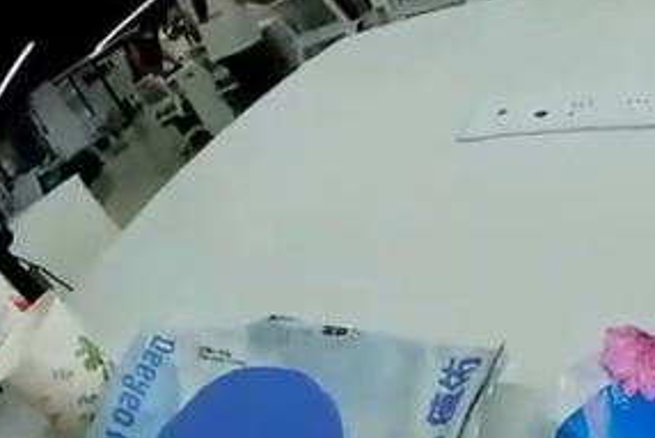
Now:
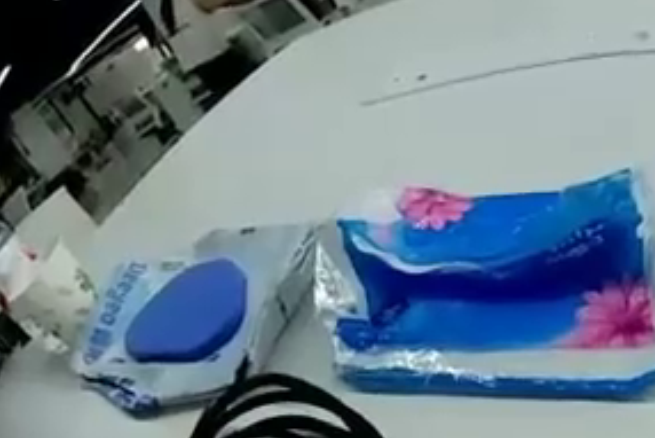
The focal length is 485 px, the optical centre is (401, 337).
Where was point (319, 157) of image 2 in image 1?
[417, 210]
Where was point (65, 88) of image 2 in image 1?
[88, 69]
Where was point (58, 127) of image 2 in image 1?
[78, 107]
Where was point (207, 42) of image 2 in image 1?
[237, 33]
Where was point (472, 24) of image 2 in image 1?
[579, 49]
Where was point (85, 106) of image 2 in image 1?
[107, 89]
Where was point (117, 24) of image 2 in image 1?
[145, 7]
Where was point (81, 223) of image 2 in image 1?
[93, 222]
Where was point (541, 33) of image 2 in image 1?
out of view
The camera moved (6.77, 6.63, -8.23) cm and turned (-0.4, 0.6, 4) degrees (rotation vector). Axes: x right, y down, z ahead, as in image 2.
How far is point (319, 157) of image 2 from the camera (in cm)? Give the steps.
In image 1: (417, 210)
Lens distortion: too large to triangulate
Estimated depth ~ 37.0 cm
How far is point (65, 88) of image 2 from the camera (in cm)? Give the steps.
In image 1: (88, 69)
Lens distortion: too large to triangulate
Estimated depth ~ 358.2 cm
